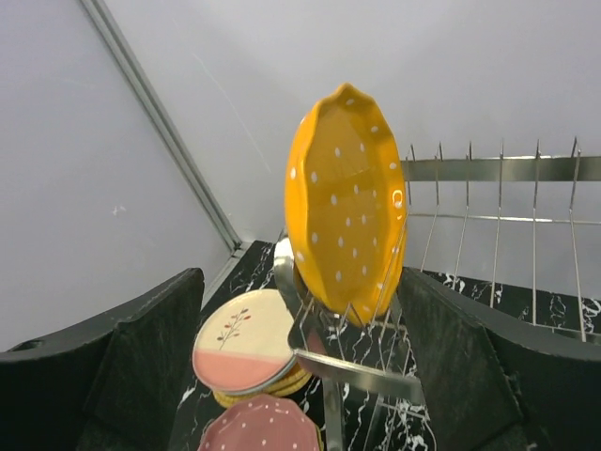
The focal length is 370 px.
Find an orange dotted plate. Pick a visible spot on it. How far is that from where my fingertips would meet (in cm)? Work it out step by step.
Where the fingertips would meet: at (299, 277), depth: about 14.9 cm
Orange dotted plate: at (345, 209), depth: about 30.4 cm
Forward = object depth - fingertip depth = 30.4 - 14.9 = 15.5 cm
Right of the fingertips: about 3.5 cm
Down from the fingertips: about -3.6 cm
Distance = sqrt(forward^2 + right^2 + down^2) = sqrt(15.5^2 + 3.5^2 + (-3.6)^2) = 16.3 cm
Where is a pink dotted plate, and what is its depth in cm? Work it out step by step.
Location: (264, 423)
Edges: (212, 422), (313, 422)
Size in the image = 313 - 212 = 101 px
Physical size: about 16.4 cm
Distance from the camera = focal length * physical size / size in the image = 370 * 16.4 / 101 = 60.1 cm
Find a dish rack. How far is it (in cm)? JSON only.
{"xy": [322, 338], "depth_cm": 30.3}
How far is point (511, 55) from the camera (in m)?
0.412
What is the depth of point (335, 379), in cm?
26.6
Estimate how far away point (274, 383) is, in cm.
59.8
